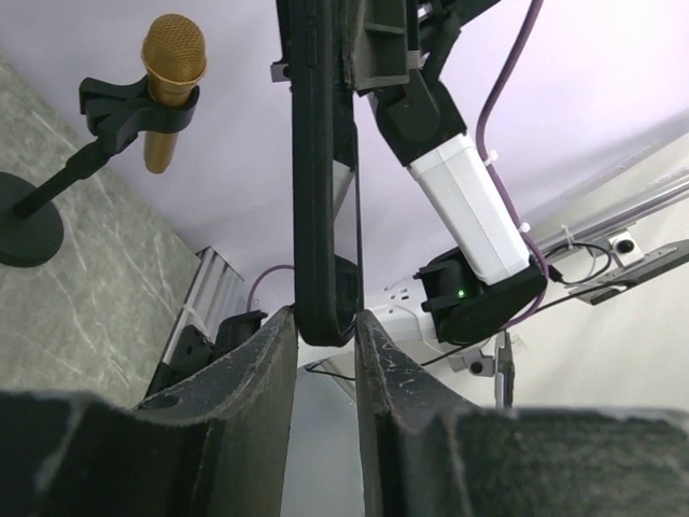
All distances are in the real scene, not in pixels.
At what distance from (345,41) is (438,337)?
15.09 inches

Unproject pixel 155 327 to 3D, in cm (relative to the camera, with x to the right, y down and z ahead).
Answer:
(-25.0, 9.2, 61.4)

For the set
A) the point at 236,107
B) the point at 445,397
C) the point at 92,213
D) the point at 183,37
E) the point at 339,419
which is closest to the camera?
the point at 445,397

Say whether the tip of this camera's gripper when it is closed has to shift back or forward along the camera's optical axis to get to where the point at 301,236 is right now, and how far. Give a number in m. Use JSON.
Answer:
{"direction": "back", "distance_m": 0.019}

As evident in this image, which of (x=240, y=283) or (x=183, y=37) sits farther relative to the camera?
(x=240, y=283)

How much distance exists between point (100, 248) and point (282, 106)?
1.042 ft

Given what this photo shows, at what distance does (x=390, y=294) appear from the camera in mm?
519

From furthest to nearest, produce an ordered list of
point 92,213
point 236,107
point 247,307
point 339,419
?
point 339,419 → point 247,307 → point 236,107 → point 92,213

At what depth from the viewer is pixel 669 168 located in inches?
33.51

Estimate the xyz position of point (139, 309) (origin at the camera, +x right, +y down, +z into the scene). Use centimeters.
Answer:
(-26.7, 6.6, 60.3)

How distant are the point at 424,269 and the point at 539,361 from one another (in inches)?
34.82

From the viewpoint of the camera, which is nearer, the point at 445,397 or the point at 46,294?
the point at 445,397

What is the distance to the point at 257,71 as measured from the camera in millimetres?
652

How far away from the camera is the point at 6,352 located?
42.9 cm

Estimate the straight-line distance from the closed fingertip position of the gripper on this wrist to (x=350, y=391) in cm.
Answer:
95.1

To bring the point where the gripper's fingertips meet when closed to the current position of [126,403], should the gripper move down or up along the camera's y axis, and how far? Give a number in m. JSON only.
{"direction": "down", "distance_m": 0.144}

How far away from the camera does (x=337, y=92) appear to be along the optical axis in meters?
0.157

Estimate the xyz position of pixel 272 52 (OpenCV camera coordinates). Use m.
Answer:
(-0.098, -0.284, 0.639)

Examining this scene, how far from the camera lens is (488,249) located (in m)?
0.431

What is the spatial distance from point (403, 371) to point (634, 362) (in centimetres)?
144.1

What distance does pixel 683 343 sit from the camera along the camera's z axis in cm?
122.9

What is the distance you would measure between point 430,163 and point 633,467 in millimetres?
352

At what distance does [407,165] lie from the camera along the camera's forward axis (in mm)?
370

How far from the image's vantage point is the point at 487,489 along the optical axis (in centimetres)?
3.0

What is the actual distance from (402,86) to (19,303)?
42.5cm

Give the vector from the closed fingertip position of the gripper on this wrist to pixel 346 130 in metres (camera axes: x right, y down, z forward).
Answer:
(0.006, -0.061, 0.005)

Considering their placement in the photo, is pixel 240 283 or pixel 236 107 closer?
pixel 236 107
